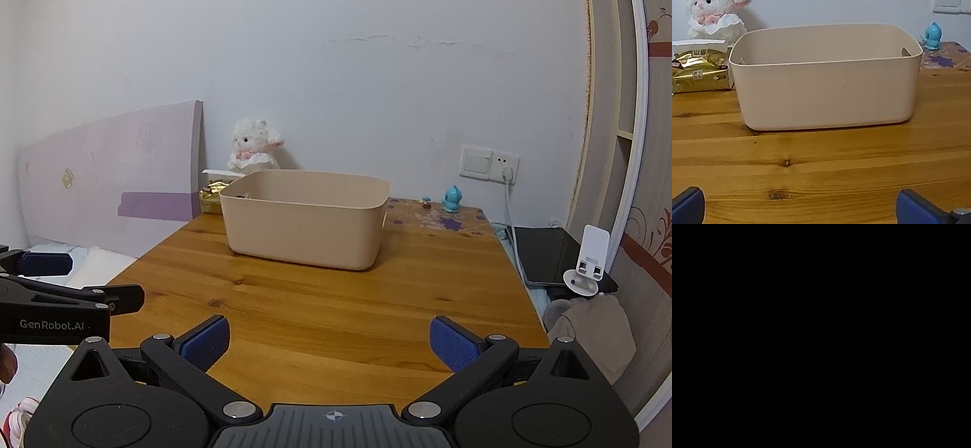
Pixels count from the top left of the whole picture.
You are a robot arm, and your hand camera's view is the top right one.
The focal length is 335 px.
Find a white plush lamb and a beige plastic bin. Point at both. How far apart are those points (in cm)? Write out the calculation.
White plush lamb: pixel (716, 8), depth ≈ 72.8 cm
Beige plastic bin: pixel (826, 75), depth ≈ 46.4 cm
Difference in the image plane ≈ 29.6 cm
Depth difference = 72.8 - 46.4 = 26.4 cm
Distance = √(difference in the image plane² + depth difference²) = √(29.6² + 26.4²) = 39.7 cm
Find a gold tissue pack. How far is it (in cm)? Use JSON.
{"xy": [699, 73], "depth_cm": 67.0}
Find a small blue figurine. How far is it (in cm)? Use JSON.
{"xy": [932, 35], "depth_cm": 81.8}
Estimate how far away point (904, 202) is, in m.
0.133
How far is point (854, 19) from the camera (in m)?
0.868
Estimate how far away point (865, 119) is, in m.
0.509
